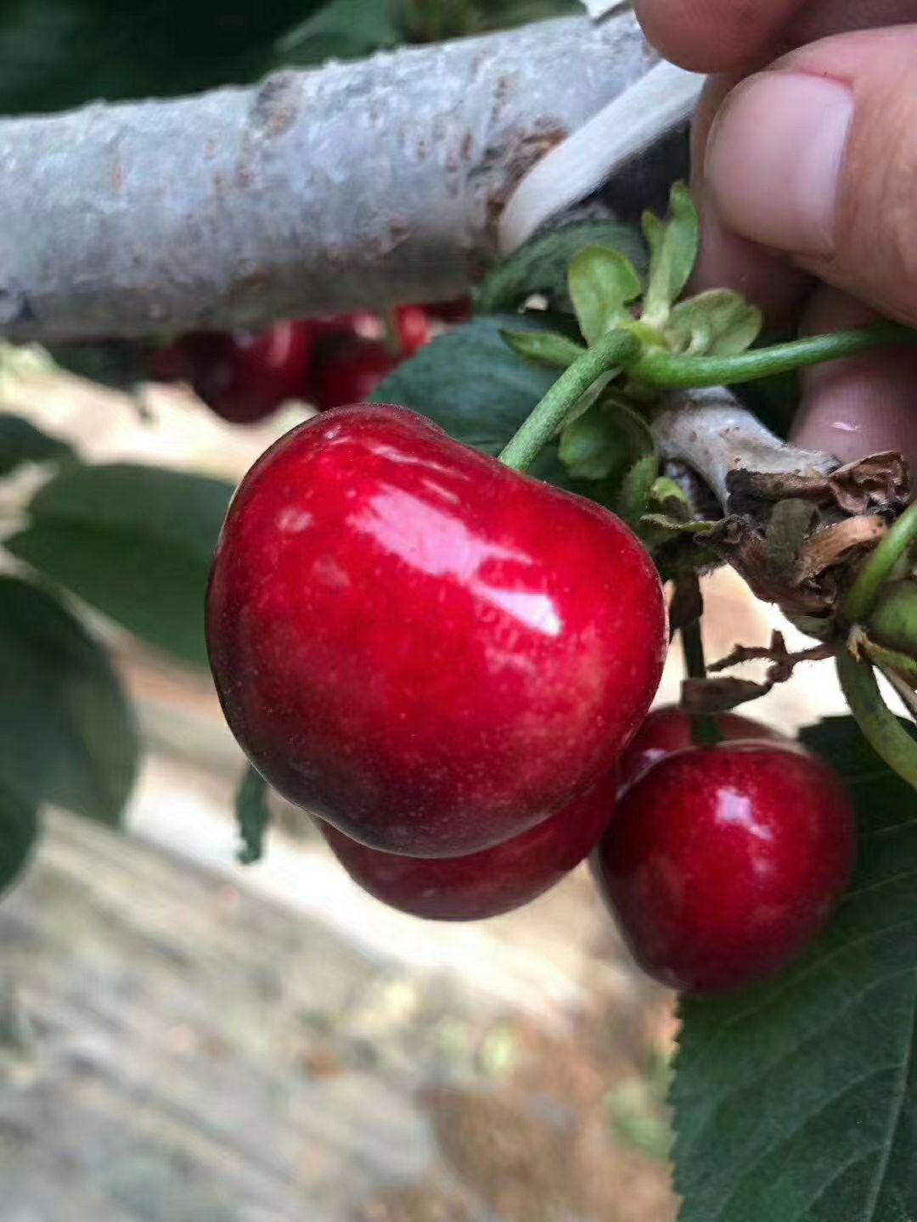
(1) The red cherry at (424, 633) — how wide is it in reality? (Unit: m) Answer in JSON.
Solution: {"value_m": 0.030}
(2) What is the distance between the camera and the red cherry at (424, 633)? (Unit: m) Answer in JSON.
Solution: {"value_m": 0.120}
